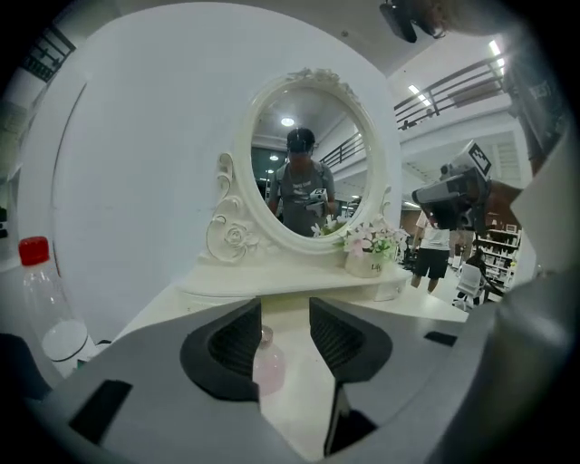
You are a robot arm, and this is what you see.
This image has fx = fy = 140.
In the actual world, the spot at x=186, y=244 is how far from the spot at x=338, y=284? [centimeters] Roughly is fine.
45 centimeters

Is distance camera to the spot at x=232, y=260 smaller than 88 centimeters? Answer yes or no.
Yes

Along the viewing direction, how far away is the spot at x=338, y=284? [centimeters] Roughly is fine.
34 centimeters

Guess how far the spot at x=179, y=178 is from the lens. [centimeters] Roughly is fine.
32 centimeters

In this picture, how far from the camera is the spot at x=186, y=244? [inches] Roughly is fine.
14 inches

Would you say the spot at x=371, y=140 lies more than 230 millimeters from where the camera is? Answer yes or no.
Yes

